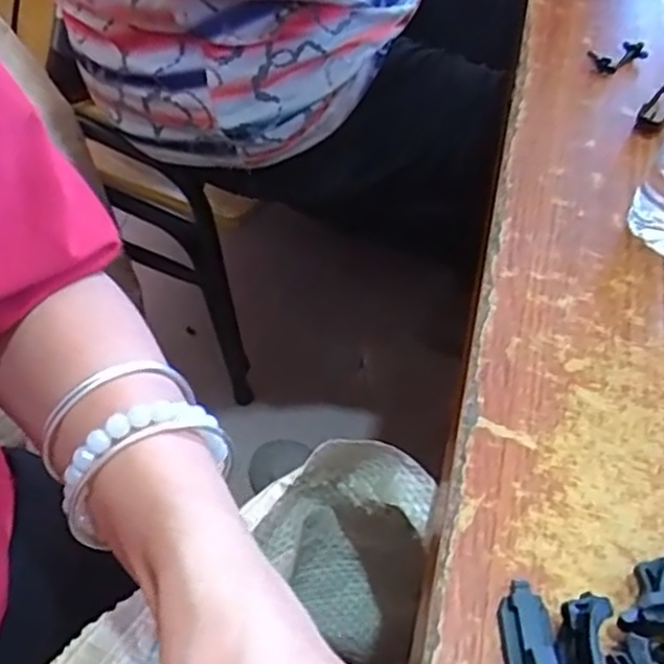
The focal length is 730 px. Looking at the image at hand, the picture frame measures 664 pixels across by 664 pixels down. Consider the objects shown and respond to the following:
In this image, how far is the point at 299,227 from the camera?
117.8 cm

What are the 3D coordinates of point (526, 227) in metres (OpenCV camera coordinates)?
(0.103, -0.056, 0.395)

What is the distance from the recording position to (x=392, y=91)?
0.611 m

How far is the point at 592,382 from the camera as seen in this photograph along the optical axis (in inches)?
13.43

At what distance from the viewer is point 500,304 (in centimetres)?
36.4

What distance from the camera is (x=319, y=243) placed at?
117.7 centimetres

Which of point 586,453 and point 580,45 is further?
point 580,45

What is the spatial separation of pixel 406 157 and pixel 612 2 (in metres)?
0.181

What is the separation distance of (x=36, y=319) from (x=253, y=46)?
369 millimetres

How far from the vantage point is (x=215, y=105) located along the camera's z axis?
0.579 m

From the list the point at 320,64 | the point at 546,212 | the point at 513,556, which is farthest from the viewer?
the point at 320,64

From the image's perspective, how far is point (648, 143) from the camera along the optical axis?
0.448 meters

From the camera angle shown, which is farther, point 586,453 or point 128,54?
point 128,54

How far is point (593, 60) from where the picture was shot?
0.490 m

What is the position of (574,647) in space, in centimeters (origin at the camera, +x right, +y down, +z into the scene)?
(8.6, 11.2, 26.1)

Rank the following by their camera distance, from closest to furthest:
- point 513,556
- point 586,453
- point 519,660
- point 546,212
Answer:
point 519,660
point 513,556
point 586,453
point 546,212

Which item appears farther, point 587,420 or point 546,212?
point 546,212

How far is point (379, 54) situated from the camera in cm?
59.5

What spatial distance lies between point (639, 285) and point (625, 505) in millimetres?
127

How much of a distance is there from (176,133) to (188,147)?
0.018m

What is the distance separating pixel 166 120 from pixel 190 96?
0.128 ft

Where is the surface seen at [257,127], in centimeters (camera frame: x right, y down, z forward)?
(-6.0, -16.4, 58.2)

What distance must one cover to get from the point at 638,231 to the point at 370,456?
7.56 inches
